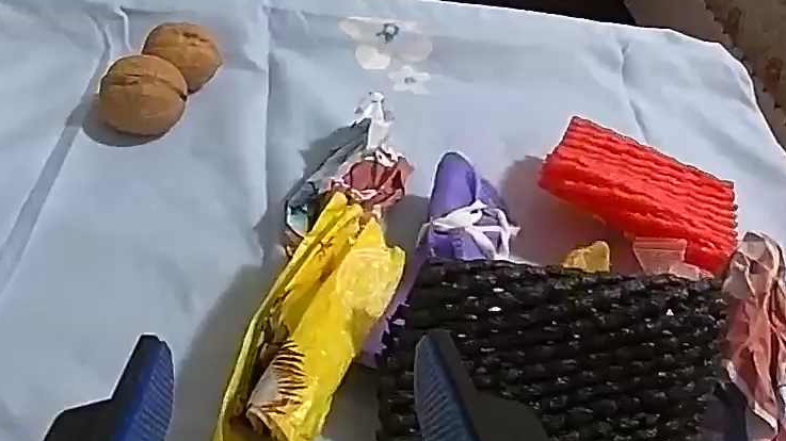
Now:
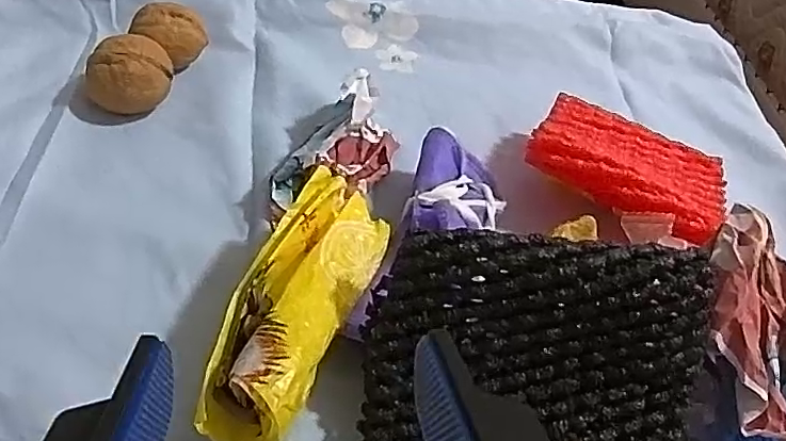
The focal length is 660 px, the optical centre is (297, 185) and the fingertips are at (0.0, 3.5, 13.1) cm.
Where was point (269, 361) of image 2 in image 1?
[286, 391]
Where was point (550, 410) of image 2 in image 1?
[564, 438]
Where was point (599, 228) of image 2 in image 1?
[612, 254]
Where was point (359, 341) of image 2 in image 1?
[375, 369]
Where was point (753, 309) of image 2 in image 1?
[764, 337]
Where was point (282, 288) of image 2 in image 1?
[298, 316]
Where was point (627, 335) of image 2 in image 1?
[641, 364]
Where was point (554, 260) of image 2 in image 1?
[569, 291]
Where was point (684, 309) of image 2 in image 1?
[696, 339]
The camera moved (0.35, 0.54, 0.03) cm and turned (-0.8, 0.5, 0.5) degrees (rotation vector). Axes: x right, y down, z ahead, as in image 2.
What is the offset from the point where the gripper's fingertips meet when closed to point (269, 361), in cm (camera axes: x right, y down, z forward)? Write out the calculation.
Same point in image 1: (286, 391)
Lens distortion: too large to triangulate
Depth by eye ≈ 16.4 cm
Right of the camera = (x - centre x) * depth / focal length = (269 - 297) * 16.4 / 660 = -0.7 cm
Down from the camera = (y - centre y) * depth / focal length = (361 - 185) * 16.4 / 660 = 4.4 cm
Offset = (right, down, depth) - fingertips = (-0.7, 4.4, 16.4) - (0.0, 3.5, 13.1) = (-0.7, 0.9, 3.3) cm
If I closed now, would that point be between the fingertips? no
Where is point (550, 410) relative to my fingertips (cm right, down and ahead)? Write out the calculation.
Same point in image 1: (564, 438)
Lens distortion: too large to triangulate
Depth by eye ≈ 16.3 cm
Right of the camera ≈ 6.9 cm
Down from the camera ≈ 6.1 cm
Offset = (right, down, depth) - fingertips = (6.9, 6.1, 16.3) - (0.0, 3.5, 13.1) = (6.9, 2.6, 3.2) cm
If I closed now, would that point be between the fingertips? no
